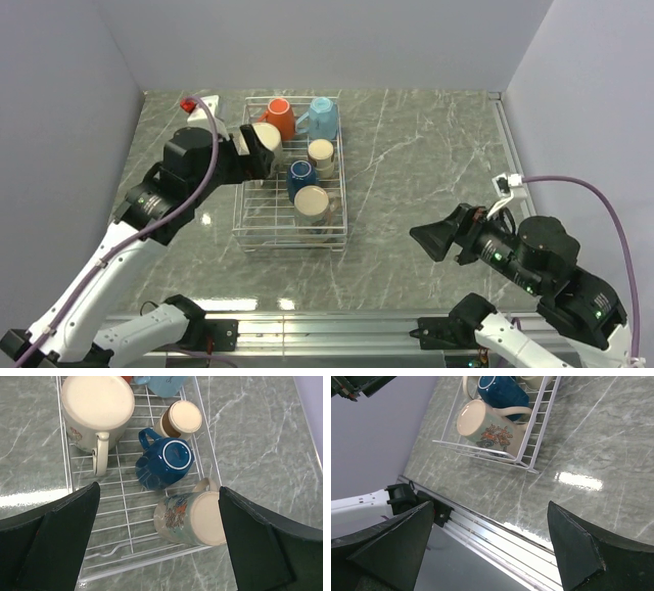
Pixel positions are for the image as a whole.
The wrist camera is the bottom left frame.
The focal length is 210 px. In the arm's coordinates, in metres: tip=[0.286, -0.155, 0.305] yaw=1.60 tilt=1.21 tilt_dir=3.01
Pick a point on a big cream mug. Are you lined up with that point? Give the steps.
Big cream mug: pixel (96, 402)
Spot straight below the gripper: (109, 513)
Offset right in the image ≈ -0.049 m
Offset up in the image ≈ 0.140 m
Image right, in the arm's axes = (cos(yaw), sin(yaw)) = (cos(1.60), sin(1.60)) = (-0.029, 1.000)
Image up, in the arm's axes = (-sin(yaw), cos(yaw)) = (-1.000, -0.029)
Move = offset right × image right + offset up × image up = -0.049 × (-0.029, 1.000) + 0.140 × (-1.000, -0.029) = (-0.139, -0.053) m
New position = tip + move = (0.286, -0.155) + (-0.139, -0.053) = (0.147, -0.208) m
Length of the move = √((-0.139)² + (-0.053)²) = 0.149 m
Lined up (within 0.02 m)? 0.149 ≥ 0.02, so no
